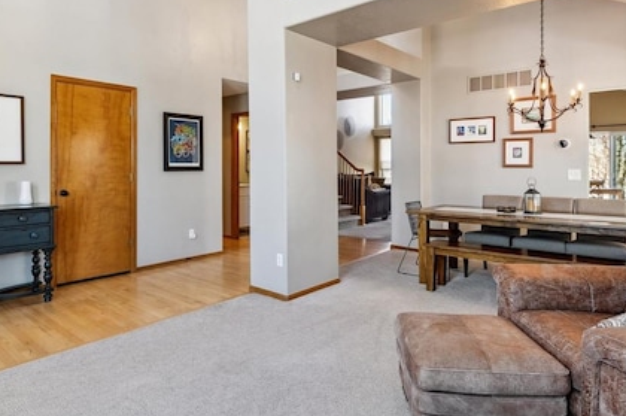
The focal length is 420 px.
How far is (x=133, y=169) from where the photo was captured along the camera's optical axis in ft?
16.0

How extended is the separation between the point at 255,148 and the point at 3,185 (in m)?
2.39

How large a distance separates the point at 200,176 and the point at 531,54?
475 centimetres

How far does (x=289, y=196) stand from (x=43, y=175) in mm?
2525

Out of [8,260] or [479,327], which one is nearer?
[479,327]

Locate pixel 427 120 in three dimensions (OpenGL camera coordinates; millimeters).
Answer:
(1739, 1368, -6406)

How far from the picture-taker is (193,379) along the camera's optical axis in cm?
250

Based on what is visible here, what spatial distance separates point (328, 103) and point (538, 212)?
2390 millimetres

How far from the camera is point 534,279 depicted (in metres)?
2.39

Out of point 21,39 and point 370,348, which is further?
point 21,39

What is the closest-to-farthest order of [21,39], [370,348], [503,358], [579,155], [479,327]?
1. [503,358]
2. [479,327]
3. [370,348]
4. [21,39]
5. [579,155]

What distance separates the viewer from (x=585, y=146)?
5303 millimetres

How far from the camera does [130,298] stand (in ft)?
13.2

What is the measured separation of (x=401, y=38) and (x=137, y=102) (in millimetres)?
3678

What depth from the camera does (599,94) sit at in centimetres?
681

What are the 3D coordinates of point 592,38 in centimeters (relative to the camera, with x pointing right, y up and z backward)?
(343, 211, -513)

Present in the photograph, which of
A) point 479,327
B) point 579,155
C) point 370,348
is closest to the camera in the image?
point 479,327

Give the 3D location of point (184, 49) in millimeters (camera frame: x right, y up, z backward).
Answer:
(-1684, 2067, -5277)

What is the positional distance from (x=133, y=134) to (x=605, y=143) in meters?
7.42

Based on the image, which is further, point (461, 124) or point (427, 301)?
point (461, 124)

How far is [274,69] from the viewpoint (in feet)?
12.6

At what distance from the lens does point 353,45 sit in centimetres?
467

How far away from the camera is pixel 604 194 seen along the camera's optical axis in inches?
260
